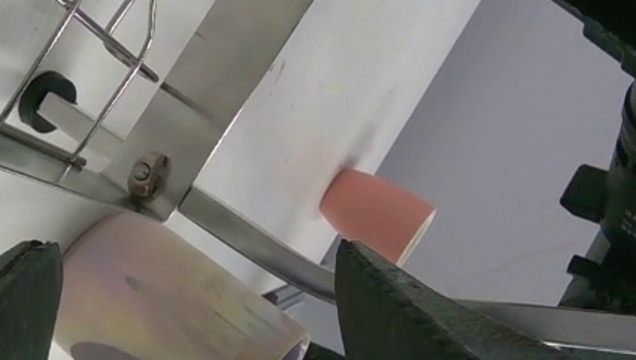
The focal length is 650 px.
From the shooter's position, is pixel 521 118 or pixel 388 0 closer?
pixel 388 0

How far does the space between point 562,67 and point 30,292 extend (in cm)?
86.7

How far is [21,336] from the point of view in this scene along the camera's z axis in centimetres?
11.2

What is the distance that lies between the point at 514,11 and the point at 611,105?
0.169 meters

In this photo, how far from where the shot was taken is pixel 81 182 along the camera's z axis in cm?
17.7

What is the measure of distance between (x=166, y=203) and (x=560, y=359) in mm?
141

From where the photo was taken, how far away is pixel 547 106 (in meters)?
0.894

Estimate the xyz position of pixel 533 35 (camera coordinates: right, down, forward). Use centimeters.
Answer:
(27.3, -18.8, 89.9)

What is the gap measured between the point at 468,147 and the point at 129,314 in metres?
0.697

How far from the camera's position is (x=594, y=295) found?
0.310m

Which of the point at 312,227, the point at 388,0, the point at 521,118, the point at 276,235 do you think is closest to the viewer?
the point at 388,0

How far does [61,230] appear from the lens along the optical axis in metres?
0.293

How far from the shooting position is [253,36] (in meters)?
0.209

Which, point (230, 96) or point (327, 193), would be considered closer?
point (230, 96)

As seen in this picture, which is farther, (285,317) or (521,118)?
(521,118)

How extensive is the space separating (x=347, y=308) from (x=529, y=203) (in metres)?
0.803

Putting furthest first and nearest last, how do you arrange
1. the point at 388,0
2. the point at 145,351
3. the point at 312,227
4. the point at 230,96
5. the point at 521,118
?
the point at 521,118, the point at 312,227, the point at 388,0, the point at 145,351, the point at 230,96

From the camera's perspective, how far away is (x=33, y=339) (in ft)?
0.391

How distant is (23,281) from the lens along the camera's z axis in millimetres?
111

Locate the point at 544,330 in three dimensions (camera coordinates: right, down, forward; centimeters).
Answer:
(5.7, 3.9, 17.8)

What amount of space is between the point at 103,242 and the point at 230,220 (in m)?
0.135

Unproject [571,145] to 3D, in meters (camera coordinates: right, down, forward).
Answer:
(0.313, -0.044, 0.886)

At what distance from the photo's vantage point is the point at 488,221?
2.996 ft
